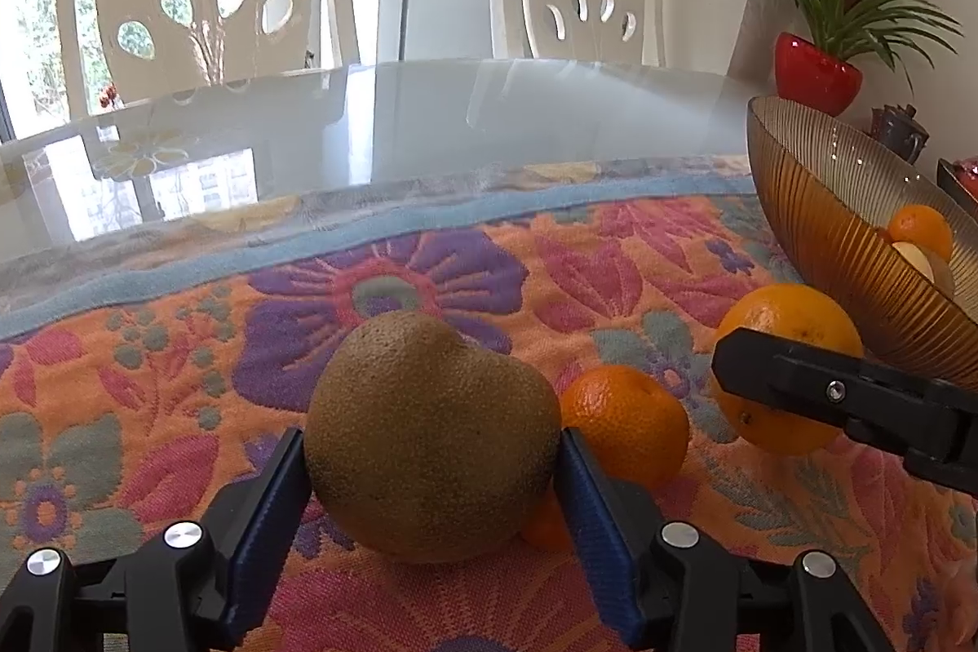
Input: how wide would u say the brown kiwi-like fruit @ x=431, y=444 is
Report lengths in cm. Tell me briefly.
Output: Width-wise, the brown kiwi-like fruit @ x=431, y=444 comes in at 5.8 cm.
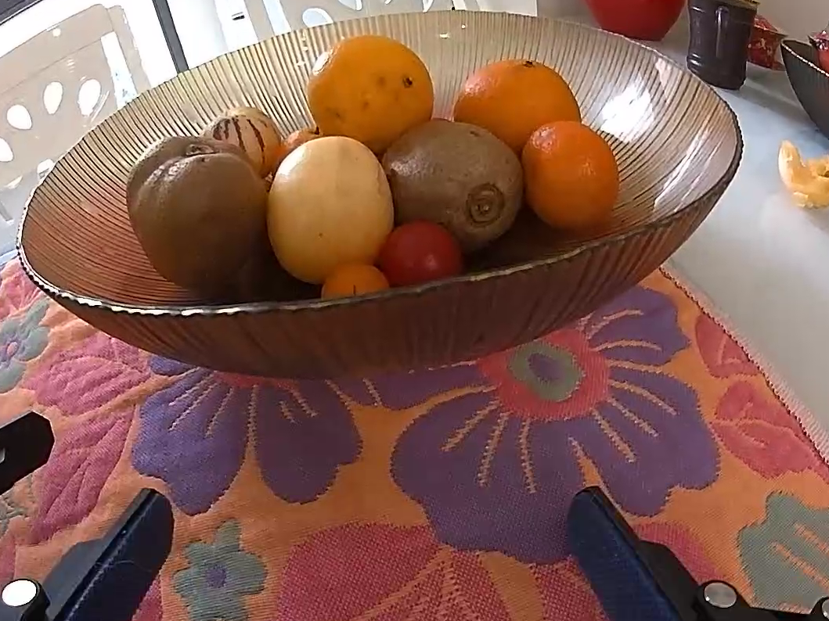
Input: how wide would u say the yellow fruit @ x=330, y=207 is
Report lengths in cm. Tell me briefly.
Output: Width-wise, the yellow fruit @ x=330, y=207 comes in at 4.4 cm.
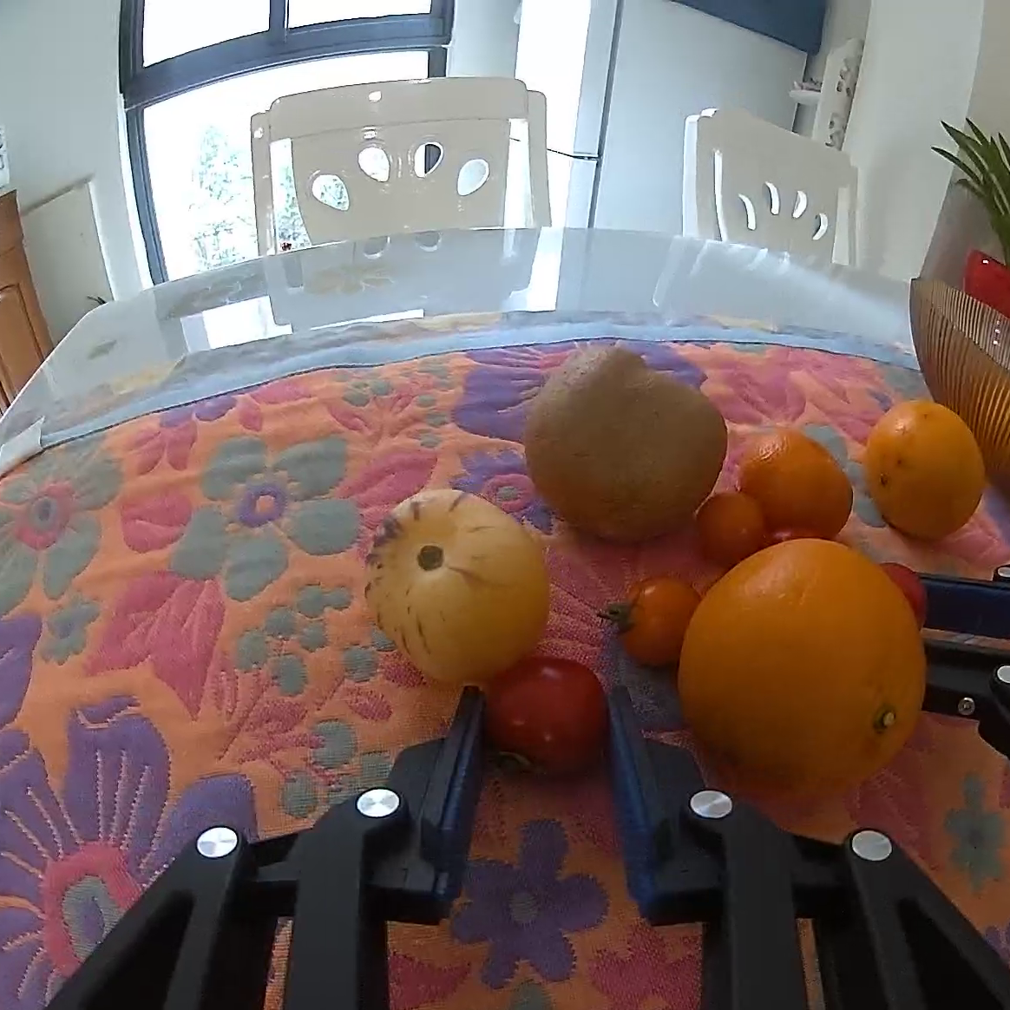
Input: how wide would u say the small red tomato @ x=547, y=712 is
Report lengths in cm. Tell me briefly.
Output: Width-wise, the small red tomato @ x=547, y=712 comes in at 2.6 cm.
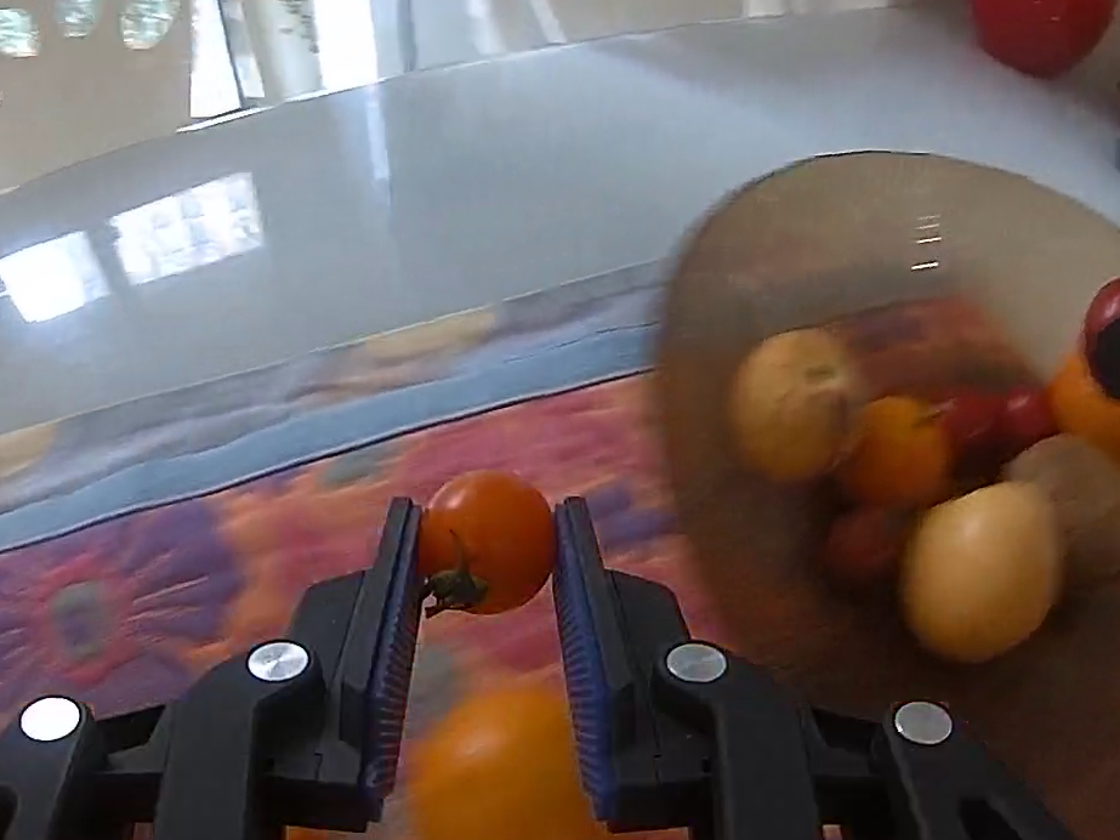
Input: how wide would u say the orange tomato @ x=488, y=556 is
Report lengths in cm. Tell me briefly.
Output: Width-wise, the orange tomato @ x=488, y=556 comes in at 2.1 cm.
